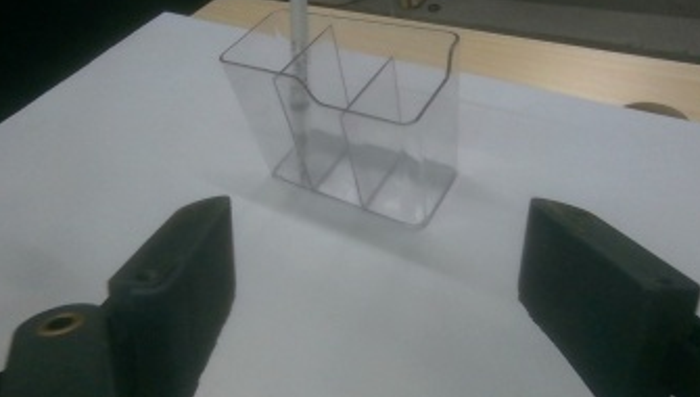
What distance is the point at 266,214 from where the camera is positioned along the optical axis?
1.036 feet

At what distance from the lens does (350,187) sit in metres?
0.291

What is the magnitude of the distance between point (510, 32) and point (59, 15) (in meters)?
1.359

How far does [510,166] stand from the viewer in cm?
30.8

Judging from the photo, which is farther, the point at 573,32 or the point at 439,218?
the point at 573,32

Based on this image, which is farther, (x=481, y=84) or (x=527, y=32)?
(x=527, y=32)

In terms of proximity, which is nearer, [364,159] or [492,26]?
[364,159]

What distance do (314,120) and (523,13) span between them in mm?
1657

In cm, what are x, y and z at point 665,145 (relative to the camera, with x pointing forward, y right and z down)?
(29.8, 20.4, -3.4)

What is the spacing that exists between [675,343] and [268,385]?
206 millimetres

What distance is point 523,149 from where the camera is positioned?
31.6 cm

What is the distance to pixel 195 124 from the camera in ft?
1.317

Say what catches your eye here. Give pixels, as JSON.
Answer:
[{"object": "clear holder", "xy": [354, 132]}]

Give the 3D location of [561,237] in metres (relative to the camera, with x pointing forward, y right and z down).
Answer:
(0.085, 0.039, 0.007)

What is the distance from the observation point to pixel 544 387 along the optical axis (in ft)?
0.706

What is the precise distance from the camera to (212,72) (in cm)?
45.7

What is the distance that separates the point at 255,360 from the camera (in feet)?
0.809

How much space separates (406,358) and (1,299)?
27.9cm
